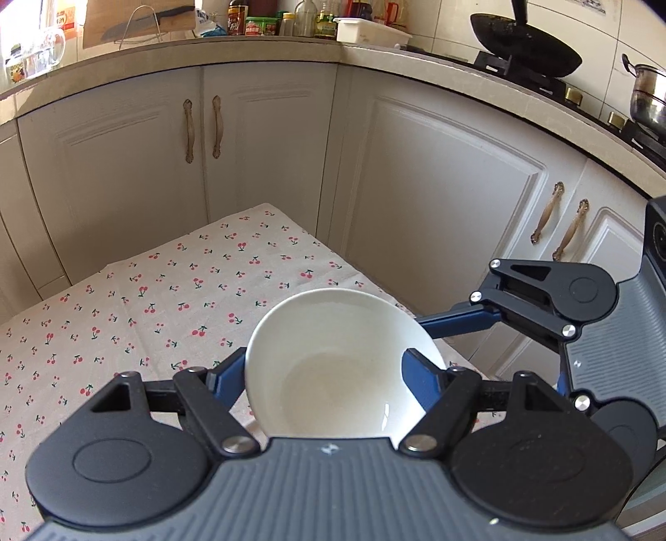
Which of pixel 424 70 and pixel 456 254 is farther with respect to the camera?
pixel 456 254

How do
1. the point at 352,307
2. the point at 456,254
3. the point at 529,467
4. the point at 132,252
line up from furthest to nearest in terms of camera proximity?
1. the point at 456,254
2. the point at 132,252
3. the point at 352,307
4. the point at 529,467

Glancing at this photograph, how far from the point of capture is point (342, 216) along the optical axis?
3.084 feet

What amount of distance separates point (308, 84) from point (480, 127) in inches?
16.80

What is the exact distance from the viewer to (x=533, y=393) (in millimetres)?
82

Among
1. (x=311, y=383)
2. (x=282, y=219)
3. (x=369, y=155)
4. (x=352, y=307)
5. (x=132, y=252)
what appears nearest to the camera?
(x=311, y=383)

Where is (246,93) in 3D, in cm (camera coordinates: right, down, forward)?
(-18.3, -40.7, 57.2)

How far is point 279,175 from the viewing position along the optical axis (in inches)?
31.20

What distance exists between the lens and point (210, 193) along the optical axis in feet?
2.211

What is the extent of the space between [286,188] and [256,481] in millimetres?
856

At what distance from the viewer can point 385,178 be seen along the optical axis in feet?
2.492

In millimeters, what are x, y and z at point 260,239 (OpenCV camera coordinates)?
(-99, -57, 434)

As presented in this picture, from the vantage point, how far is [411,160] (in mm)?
678

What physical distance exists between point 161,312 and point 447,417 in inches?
13.35

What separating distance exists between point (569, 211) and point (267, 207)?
55.3 cm

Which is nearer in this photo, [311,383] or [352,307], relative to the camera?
[311,383]

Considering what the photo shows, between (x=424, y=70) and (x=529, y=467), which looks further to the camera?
(x=424, y=70)

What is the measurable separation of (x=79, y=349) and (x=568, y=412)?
0.408 m

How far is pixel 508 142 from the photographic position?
1.602 ft

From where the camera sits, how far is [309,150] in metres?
0.812

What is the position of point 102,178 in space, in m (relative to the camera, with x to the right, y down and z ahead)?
(-0.443, -0.197, 0.459)

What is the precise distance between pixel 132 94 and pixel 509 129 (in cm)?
71.0

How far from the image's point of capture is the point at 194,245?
40.8cm
